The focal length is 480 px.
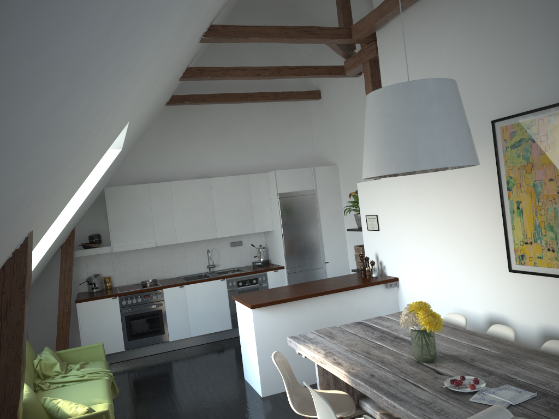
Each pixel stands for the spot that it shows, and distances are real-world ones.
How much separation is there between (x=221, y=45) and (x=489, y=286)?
5704 mm

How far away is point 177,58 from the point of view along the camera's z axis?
375 centimetres

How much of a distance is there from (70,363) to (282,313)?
7.50 feet

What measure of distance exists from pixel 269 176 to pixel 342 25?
2.51 meters

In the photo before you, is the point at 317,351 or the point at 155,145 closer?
the point at 317,351

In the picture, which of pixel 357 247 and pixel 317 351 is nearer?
pixel 317 351

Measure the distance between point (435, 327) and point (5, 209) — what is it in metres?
2.37

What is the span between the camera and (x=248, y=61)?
26.1 ft

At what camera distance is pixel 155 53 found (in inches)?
94.8

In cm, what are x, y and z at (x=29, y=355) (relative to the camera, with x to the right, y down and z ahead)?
(-233, 136, 452)

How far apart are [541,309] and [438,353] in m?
1.02

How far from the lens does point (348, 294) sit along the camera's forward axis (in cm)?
508

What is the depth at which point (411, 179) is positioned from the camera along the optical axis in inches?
190

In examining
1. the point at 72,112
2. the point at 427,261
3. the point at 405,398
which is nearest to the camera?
the point at 72,112

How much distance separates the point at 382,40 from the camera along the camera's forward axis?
501 centimetres

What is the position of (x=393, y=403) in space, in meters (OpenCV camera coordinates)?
(0.58, 0.99, 2.47)

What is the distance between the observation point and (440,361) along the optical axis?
296 cm

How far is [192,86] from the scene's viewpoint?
7.63 m

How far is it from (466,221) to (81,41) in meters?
3.73

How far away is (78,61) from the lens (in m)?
1.18

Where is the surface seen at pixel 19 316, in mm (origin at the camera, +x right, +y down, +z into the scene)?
(-1290, 529, 2401)

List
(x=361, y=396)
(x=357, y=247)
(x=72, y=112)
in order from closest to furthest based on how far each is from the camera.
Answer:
(x=72, y=112), (x=361, y=396), (x=357, y=247)

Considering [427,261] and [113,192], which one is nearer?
[427,261]
